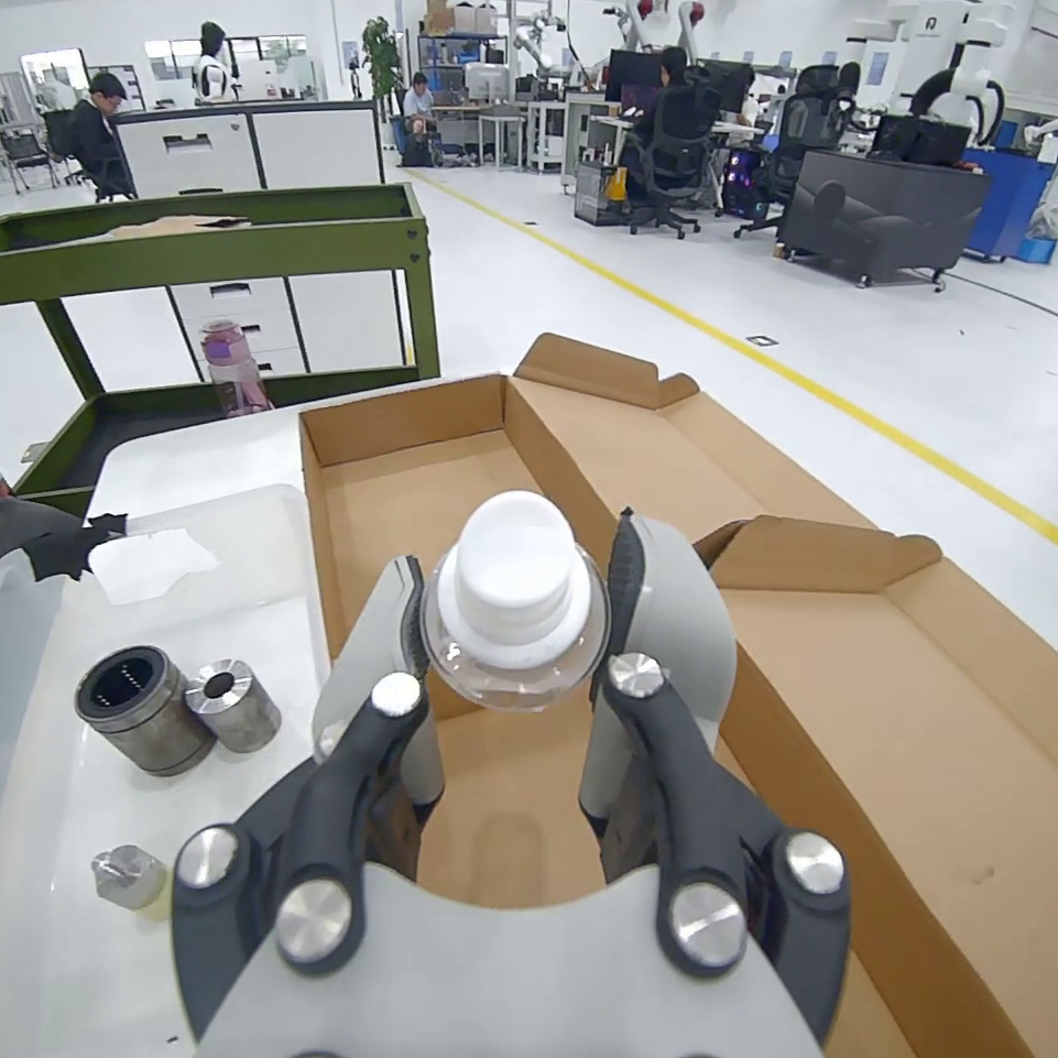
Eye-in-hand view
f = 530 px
If you walked around to the far side and faced the camera, would the silver cylinder seen at [139, 700] be on your right or left relative to the small white bottle seen at [515, 628]? Format: JSON
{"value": "right"}

In a depth map where nearer surfaces are rendered brighter, which of the small white bottle seen at [515, 628] or the silver cylinder seen at [139, 700] would appear brighter? Format: JSON
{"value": "the small white bottle"}

Would nudging the silver cylinder seen at [139, 700] leftward in the camera's view give it more room from the small white bottle seen at [515, 628]? Format: JSON
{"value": "yes"}

